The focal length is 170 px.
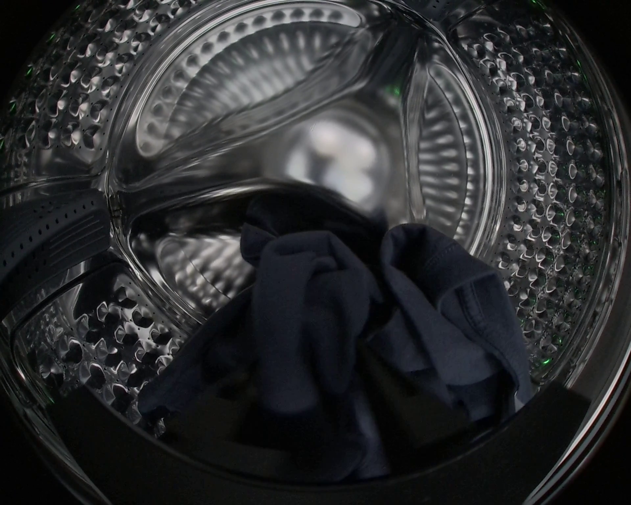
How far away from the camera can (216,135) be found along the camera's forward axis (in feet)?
0.348

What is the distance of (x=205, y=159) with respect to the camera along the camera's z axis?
109mm

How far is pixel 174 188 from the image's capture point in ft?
0.389

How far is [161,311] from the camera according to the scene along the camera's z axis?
0.521ft

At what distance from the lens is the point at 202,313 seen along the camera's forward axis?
0.614 ft

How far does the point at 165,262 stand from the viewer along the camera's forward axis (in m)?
0.157

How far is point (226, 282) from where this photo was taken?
17.5cm

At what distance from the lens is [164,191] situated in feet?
0.386

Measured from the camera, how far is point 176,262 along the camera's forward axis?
0.160m
